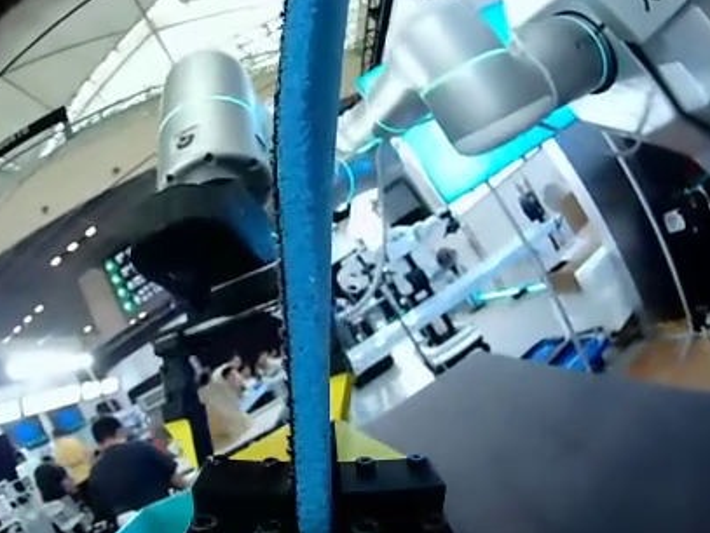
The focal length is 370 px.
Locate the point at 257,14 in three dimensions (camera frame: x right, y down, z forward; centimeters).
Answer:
(-144.9, -407.7, 477.2)

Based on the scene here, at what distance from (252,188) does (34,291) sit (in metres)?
7.446

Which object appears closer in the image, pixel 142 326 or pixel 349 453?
pixel 349 453

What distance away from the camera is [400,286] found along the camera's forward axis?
3286 millimetres

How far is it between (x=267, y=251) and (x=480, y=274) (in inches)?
92.09

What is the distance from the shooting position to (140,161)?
16.712 feet

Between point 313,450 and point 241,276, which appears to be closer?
point 313,450

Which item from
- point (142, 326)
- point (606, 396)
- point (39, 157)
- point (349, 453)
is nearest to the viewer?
point (349, 453)

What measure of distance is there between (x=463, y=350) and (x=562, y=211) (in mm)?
1446

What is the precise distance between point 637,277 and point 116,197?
7.082 m

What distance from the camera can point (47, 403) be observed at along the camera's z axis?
14.299 ft

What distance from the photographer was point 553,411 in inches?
19.16

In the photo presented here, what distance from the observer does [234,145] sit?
258 millimetres

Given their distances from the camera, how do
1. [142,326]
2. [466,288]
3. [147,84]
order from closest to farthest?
[466,288] → [147,84] → [142,326]

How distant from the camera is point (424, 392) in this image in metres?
0.959

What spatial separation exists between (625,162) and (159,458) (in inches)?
105.03

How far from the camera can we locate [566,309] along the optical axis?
1992 mm

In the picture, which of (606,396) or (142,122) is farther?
(142,122)

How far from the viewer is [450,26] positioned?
338 millimetres

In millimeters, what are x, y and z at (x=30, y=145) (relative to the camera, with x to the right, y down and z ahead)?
(-4813, -1932, 3729)

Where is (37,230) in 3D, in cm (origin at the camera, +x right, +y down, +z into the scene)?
(-512.9, -65.7, 435.2)

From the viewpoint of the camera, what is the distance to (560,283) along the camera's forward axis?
76.01 inches
